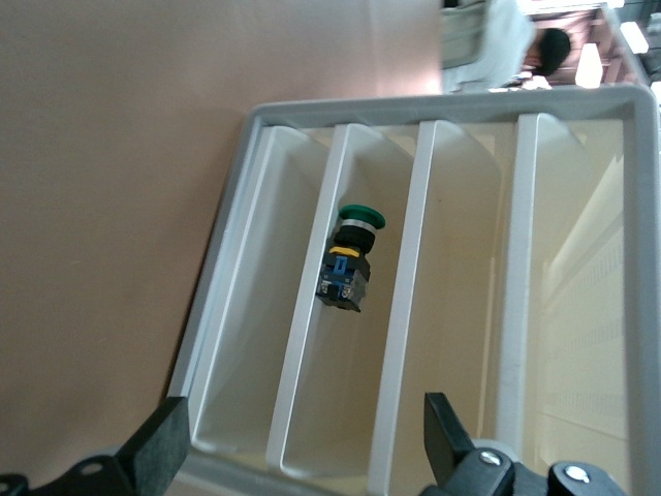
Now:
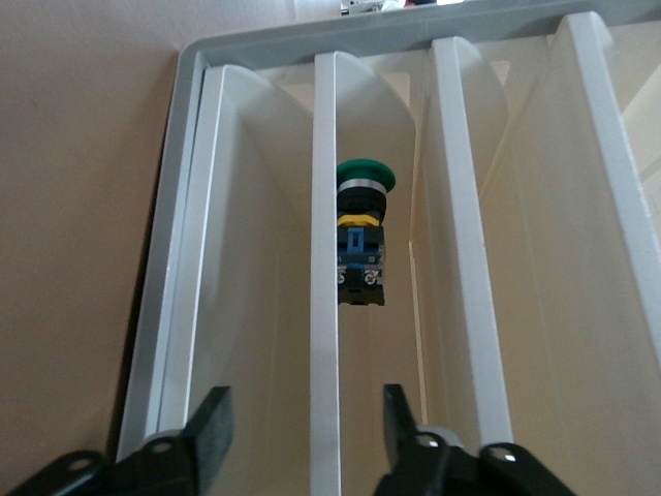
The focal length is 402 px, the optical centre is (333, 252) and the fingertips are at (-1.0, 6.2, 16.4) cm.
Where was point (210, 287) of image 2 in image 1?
[245, 282]
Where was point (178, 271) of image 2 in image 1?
[222, 271]
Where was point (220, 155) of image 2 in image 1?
[266, 185]
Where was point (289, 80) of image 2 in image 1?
[323, 134]
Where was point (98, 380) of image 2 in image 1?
[165, 340]
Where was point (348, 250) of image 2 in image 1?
[334, 271]
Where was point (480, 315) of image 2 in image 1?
[398, 333]
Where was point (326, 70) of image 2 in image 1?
[342, 137]
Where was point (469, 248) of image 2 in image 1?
[402, 286]
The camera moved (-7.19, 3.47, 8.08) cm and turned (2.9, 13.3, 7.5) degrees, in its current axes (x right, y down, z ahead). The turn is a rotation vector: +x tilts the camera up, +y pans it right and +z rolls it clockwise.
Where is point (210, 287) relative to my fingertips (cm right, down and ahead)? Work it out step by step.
Same point in image 1: (245, 282)
Lens distortion: small
Without the rotation = (245, 282) rotated by (-2.9, -13.3, -7.5) degrees = (146, 325)
Parallax in x = 146 - 210 = -64 px
Pixels from centre = 146 - 333 = -187 px
Depth = (focal length * move right - pixels from centre * move ahead) / parallax = (402 * (-7.19) - (-187) * 8.08) / (-64) = (-2890.38 - (-1510.96)) / (-64) = -1379.42 / (-64) = 21.6 cm
Right of the camera = (x - centre x) * depth / focal length = (210 - 333) * 21.6 / 402 = -6.6 cm
Down from the camera = (y - centre y) * depth / focal length = (287 - 252) * 21.6 / 402 = 1.9 cm
From the fingertips = (right, down, depth) - fingertips = (-6.6, 1.9, 21.6) - (-1.0, 6.2, 16.4) = (-5.6, -4.3, 5.2) cm
Between the fingers? no
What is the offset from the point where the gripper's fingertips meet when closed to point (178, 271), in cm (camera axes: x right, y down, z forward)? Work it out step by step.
Same point in image 1: (222, 271)
Lens distortion: small
Without the rotation = (222, 271) rotated by (-2.9, -13.3, -7.5) degrees = (117, 317)
Parallax in x = 117 - 178 = -61 px
Pixels from centre = 117 - 333 = -216 px
Depth = (focal length * move right - pixels from centre * move ahead) / parallax = (402 * (-7.19) - (-216) * 8.08) / (-61) = (-2890.38 - (-1745.28)) / (-61) = -1145.1 / (-61) = 18.8 cm
Right of the camera = (x - centre x) * depth / focal length = (178 - 333) * 18.8 / 402 = -7.2 cm
Down from the camera = (y - centre y) * depth / focal length = (271 - 252) * 18.8 / 402 = 0.9 cm
From the fingertips = (right, down, depth) - fingertips = (-7.2, 0.9, 18.8) - (-1.0, 6.2, 16.4) = (-6.2, -5.3, 2.4) cm
Between the fingers? no
